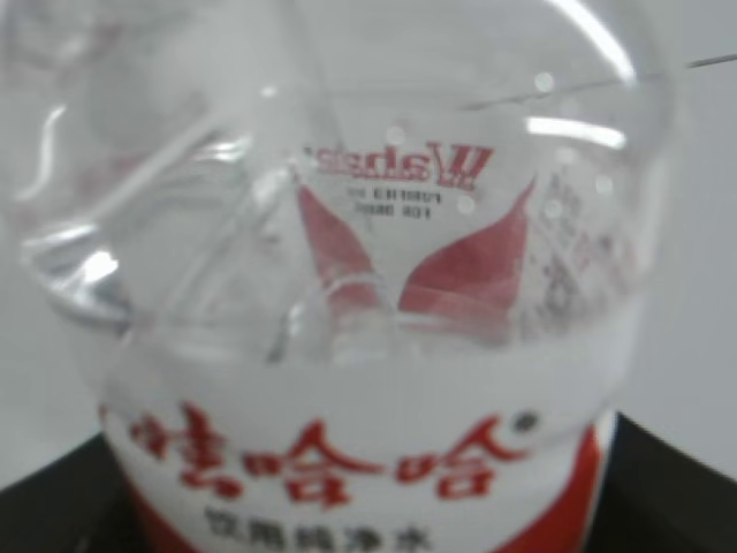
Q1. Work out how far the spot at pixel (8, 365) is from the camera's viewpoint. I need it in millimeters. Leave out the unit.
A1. 214

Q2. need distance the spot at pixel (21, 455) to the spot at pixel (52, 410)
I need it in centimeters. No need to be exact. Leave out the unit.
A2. 2

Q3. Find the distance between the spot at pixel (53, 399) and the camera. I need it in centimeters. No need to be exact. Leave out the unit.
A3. 23

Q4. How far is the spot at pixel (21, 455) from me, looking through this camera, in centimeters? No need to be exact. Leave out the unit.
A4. 21

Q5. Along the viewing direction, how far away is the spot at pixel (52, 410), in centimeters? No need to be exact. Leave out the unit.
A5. 23

